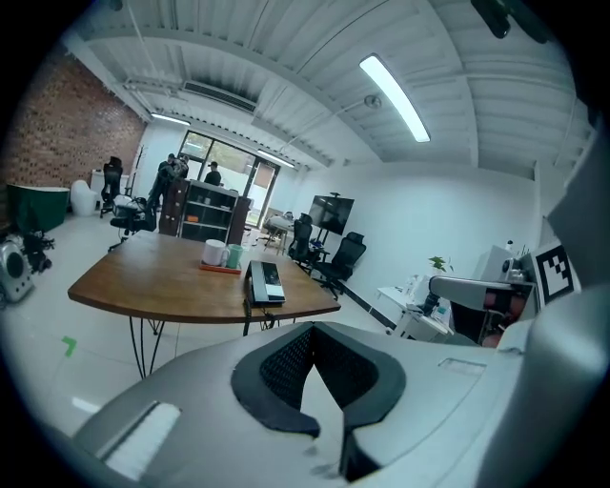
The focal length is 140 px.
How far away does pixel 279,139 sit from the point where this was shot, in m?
2.81
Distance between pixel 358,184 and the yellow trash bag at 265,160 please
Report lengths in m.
Not found.
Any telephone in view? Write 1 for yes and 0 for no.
1
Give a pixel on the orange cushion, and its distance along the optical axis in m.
Not found.
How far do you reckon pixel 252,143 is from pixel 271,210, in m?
2.06
